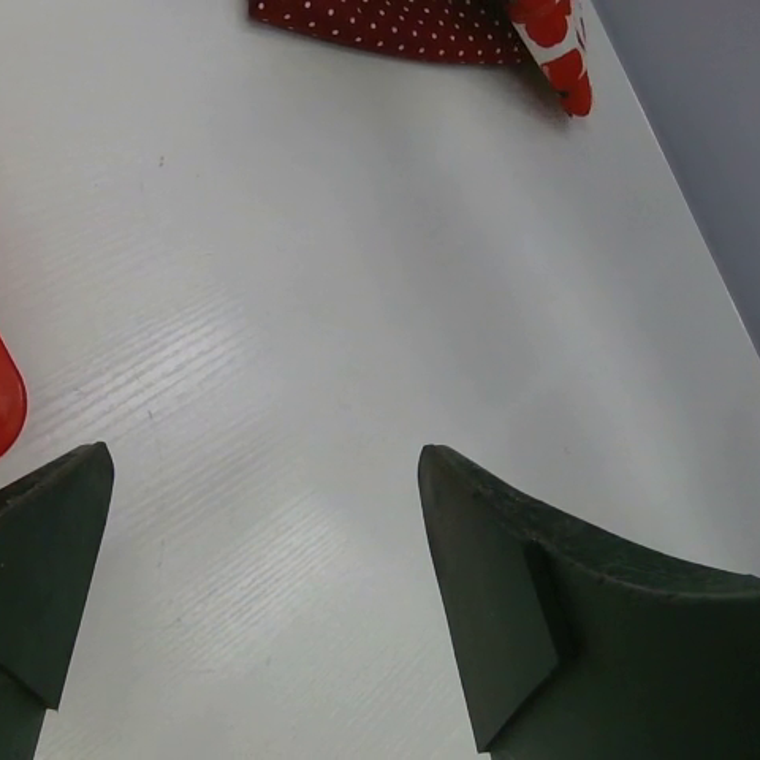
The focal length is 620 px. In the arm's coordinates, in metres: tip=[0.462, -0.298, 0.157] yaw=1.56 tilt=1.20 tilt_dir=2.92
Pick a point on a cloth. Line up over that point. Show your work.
Cloth: pixel (499, 32)
Where the gripper would land: (124, 498)
Offset right in the picture ≈ 0.241 m
Offset up in the picture ≈ 0.334 m
Picture right, in the arm's axes = (cos(yaw), sin(yaw)) = (cos(1.56), sin(1.56)) = (0.011, 1.000)
Picture up, in the arm's axes = (-sin(yaw), cos(yaw)) = (-1.000, 0.011)
Move = offset right × picture right + offset up × picture up = 0.241 × (0.011, 1.000) + 0.334 × (-1.000, 0.011) = (-0.331, 0.245) m
New position = tip + move = (0.462, -0.298) + (-0.331, 0.245) = (0.131, -0.053) m
Length of the move = √((-0.331)² + 0.245²) = 0.412 m
Lined up already (within 0.02 m)? 0.412 ≥ 0.02, so no
